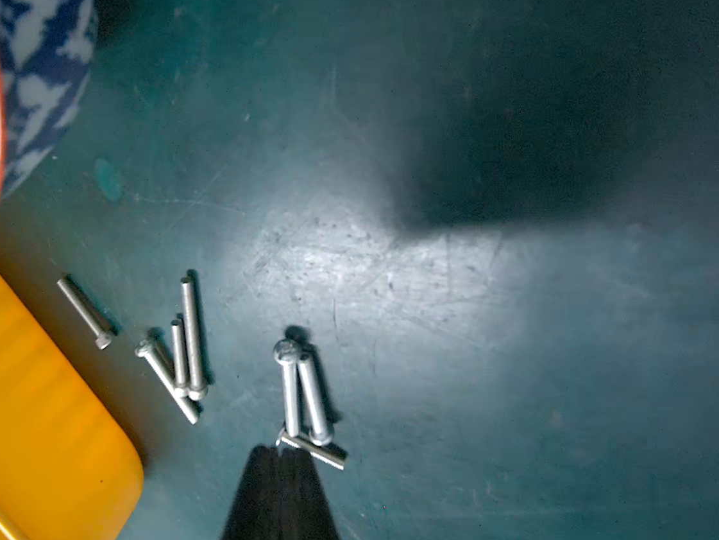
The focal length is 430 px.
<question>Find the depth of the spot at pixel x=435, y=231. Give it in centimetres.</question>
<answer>11.5 centimetres.</answer>
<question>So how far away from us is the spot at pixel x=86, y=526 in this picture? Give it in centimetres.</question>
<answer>19.5 centimetres.</answer>
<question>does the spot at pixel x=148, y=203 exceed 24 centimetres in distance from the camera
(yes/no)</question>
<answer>No.</answer>
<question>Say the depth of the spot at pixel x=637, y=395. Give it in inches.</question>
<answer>4.8 inches.</answer>
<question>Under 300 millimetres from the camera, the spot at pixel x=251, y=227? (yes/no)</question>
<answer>Yes.</answer>
